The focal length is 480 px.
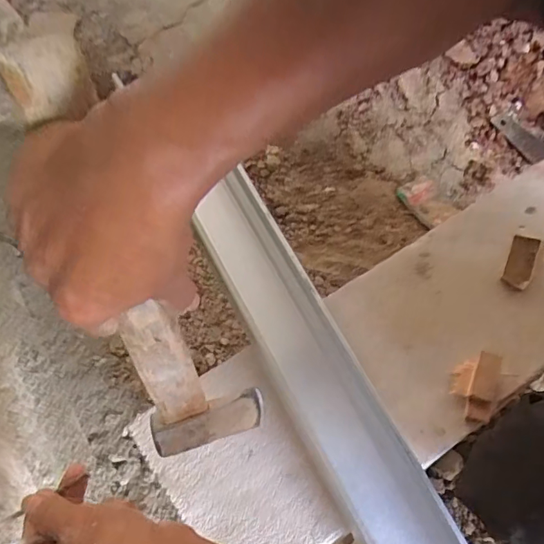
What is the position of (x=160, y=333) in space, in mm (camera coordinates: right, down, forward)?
(-70, 41, 312)

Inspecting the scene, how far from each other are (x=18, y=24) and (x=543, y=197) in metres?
1.12

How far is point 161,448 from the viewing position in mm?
356

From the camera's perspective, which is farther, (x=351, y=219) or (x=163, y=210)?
(x=351, y=219)

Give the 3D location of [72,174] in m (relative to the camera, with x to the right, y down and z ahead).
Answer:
(-0.081, -0.038, 0.217)

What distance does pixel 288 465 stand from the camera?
0.42m

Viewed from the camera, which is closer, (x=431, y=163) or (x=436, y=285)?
(x=436, y=285)

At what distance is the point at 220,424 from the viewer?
1.204ft

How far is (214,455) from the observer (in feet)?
1.42

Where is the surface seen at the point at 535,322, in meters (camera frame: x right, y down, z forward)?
(0.275, 0.053, 0.480)

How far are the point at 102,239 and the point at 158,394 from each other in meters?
0.15

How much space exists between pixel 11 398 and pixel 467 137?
0.79m

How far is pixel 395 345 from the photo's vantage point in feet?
1.56

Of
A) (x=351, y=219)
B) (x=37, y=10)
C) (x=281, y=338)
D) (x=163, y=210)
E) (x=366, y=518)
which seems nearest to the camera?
(x=163, y=210)

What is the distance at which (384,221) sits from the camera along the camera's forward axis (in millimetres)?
833

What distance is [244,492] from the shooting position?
40.7 centimetres

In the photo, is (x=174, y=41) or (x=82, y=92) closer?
(x=82, y=92)

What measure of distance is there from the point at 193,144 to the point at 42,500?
0.863 ft

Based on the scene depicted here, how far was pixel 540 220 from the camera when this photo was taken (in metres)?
0.55

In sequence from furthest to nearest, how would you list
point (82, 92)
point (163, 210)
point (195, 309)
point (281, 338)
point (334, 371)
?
point (195, 309), point (281, 338), point (334, 371), point (82, 92), point (163, 210)

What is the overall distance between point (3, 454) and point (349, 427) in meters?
0.30

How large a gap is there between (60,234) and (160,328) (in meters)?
0.10

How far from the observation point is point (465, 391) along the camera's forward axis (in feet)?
1.42
